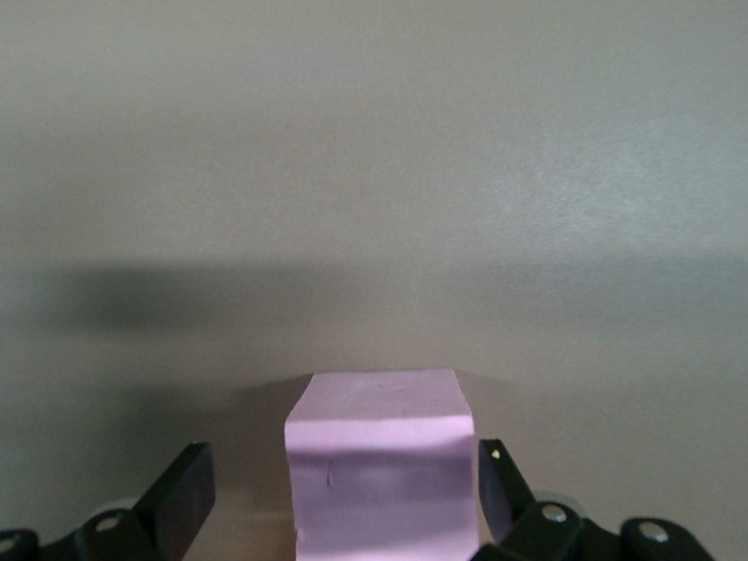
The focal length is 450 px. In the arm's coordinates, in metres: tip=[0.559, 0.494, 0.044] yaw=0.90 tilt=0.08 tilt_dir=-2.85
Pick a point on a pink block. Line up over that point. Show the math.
Pink block: at (382, 461)
Where the gripper would land: (347, 446)
Offset right in the picture ~ 0.014 m
Offset up in the picture ~ 0.003 m
Picture right, in the arm's axes = (cos(yaw), sin(yaw)) = (cos(0.90), sin(0.90)) = (0.622, 0.783)
Picture up, in the arm's axes = (-sin(yaw), cos(yaw)) = (-0.783, 0.622)
Move = offset right * picture right + offset up * picture up = 0.014 * (0.622, 0.783) + 0.003 * (-0.783, 0.622) = (0.006, 0.013) m
New position = tip + move = (0.559, 0.494) + (0.006, 0.013) = (0.565, 0.507) m
Length of the move = sqrt(0.006**2 + 0.013**2) = 0.014 m
Lined up already (within 0.02 m)? 0.014 < 0.02, so yes
